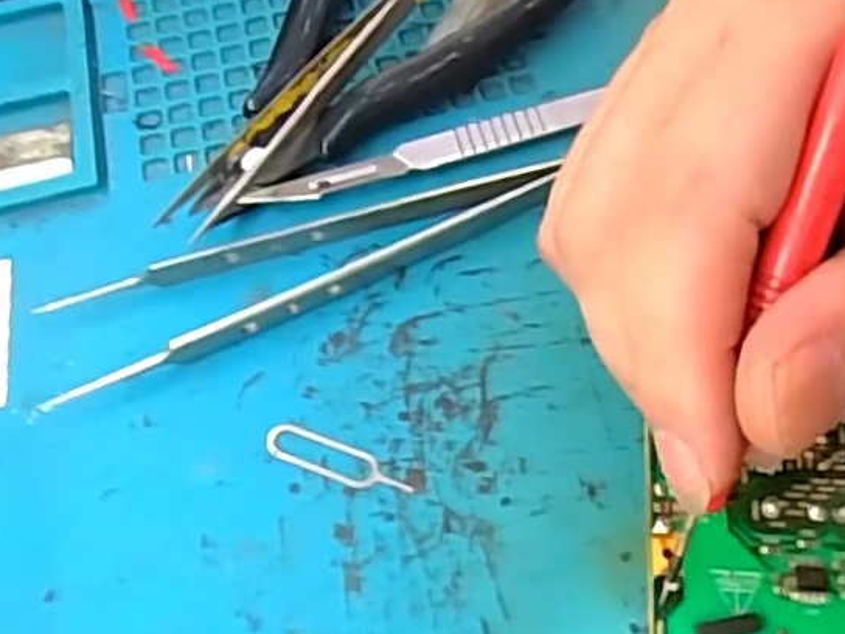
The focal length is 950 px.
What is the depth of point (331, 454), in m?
0.20
